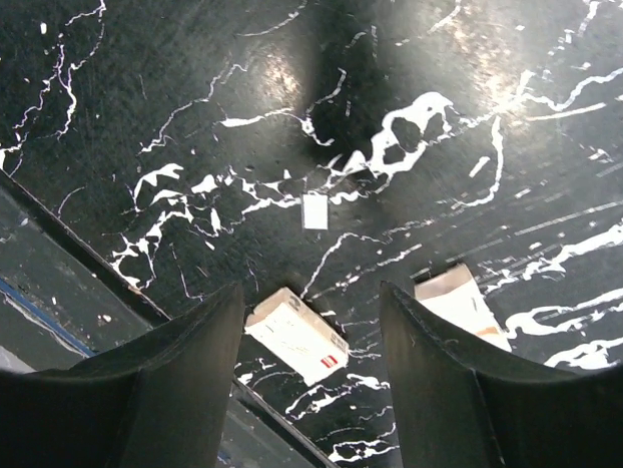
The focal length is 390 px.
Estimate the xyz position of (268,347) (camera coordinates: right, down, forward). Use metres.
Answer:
(-0.024, 0.064, 0.223)

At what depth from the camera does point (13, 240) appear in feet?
0.78

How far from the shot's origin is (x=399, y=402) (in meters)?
0.12

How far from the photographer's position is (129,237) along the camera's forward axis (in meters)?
0.22

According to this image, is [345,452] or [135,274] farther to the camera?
[345,452]

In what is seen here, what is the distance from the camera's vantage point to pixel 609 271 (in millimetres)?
190

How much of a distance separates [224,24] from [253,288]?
13.4 cm

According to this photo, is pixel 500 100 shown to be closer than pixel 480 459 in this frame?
No

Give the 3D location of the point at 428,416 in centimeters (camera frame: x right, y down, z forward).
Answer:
(2.6, 4.0, 8.5)

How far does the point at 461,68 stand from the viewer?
15.4 cm

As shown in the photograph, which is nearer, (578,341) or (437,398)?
(437,398)

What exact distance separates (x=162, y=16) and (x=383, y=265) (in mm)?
151

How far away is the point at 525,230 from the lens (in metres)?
0.19

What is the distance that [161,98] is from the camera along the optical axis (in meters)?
0.18

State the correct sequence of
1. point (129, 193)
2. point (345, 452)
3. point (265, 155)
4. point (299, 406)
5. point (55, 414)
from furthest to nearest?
point (345, 452) > point (299, 406) > point (129, 193) > point (265, 155) > point (55, 414)

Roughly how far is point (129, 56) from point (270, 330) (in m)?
0.15

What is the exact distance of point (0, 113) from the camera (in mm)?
192

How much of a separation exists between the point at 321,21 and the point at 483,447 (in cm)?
15.0

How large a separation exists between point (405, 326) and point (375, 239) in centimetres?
9.6

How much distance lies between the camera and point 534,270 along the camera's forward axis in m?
0.20

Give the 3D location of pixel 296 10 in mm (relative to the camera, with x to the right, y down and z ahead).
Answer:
(-6, -86, 152)

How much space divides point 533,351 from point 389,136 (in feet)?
0.50

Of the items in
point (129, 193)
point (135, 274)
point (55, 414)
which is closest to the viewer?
point (55, 414)
